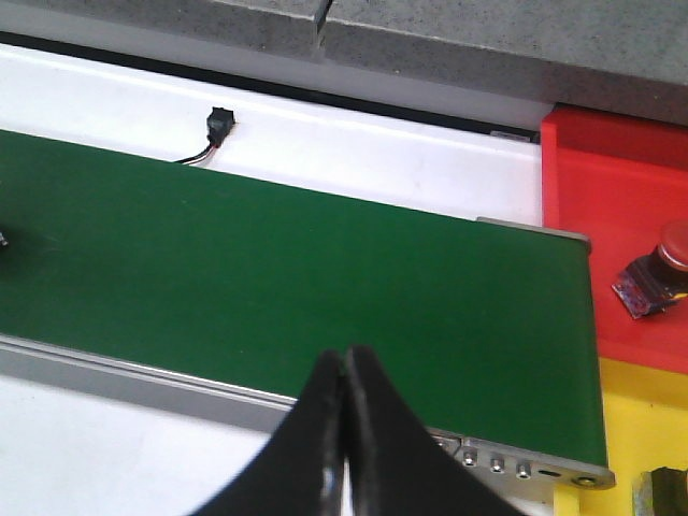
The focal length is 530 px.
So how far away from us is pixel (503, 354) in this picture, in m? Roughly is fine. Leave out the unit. 0.31
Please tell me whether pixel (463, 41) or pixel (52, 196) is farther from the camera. pixel (463, 41)
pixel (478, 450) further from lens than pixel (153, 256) No
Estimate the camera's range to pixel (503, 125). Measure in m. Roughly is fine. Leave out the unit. 0.52
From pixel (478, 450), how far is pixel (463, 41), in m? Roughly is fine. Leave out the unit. 0.33
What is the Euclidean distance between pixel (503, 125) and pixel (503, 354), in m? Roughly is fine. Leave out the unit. 0.29
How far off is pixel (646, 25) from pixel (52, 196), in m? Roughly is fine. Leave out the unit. 0.51
